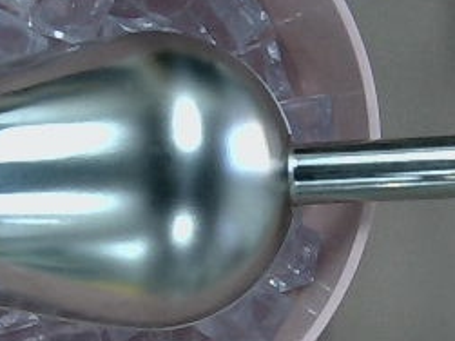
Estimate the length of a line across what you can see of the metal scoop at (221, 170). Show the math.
Actual size ≈ 7.7 cm
Edges: (189, 38), (250, 285)
Size in the image = √((250 − 189)² + (285 − 38)²) = 254 px
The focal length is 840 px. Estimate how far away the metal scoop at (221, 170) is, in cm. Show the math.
Distance from the camera = focal length × actual size / size in the image = 840 × 7.7 / 254 = 25.5 cm
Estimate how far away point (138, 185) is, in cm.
24.6
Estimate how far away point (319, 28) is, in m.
0.281
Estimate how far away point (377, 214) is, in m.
0.362
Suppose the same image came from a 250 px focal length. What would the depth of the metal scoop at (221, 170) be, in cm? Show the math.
Distance from the camera = focal length × actual size / size in the image = 250 × 7.7 / 254 = 7.6 cm
